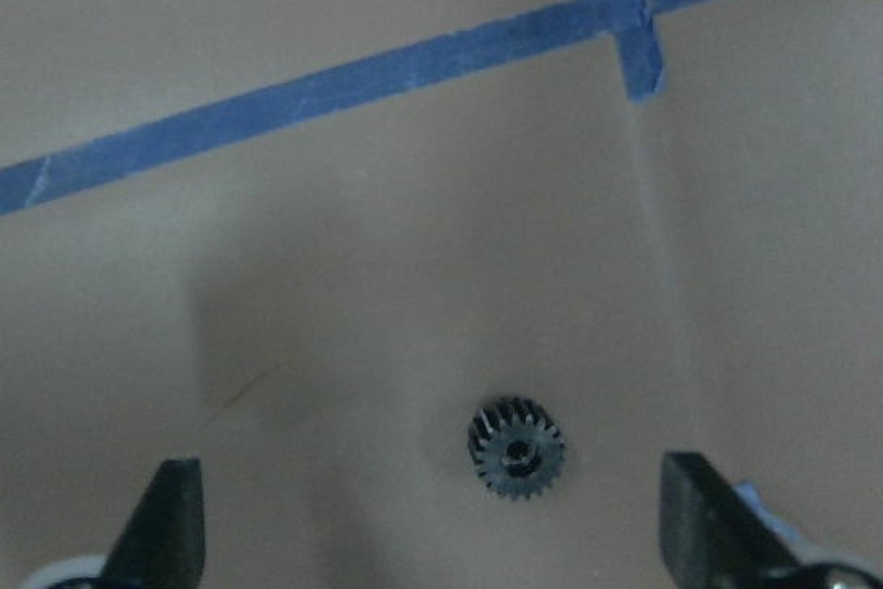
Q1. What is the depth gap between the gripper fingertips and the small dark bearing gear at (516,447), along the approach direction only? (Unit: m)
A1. About 0.023 meters.

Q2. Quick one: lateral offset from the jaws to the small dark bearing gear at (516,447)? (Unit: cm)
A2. Looks like 2.4 centimeters right.

